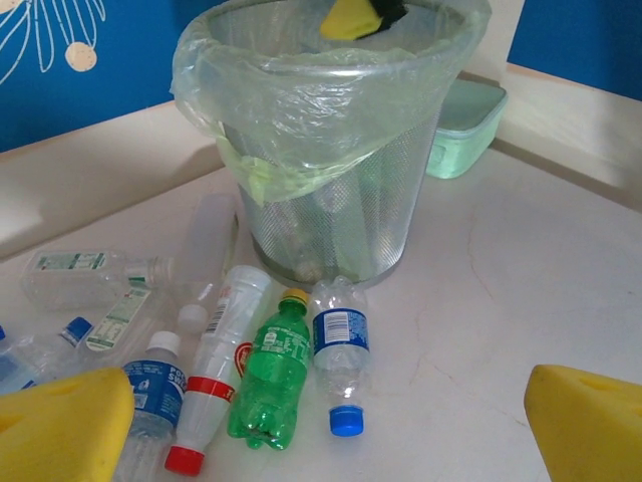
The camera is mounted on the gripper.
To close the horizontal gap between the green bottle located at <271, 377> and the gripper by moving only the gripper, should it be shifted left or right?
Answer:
left
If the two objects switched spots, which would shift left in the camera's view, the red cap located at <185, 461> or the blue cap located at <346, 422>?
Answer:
the blue cap
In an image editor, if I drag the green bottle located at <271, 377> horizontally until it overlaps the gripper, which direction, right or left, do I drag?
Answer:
right
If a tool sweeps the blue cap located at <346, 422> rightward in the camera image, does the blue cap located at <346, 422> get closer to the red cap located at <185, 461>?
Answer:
no
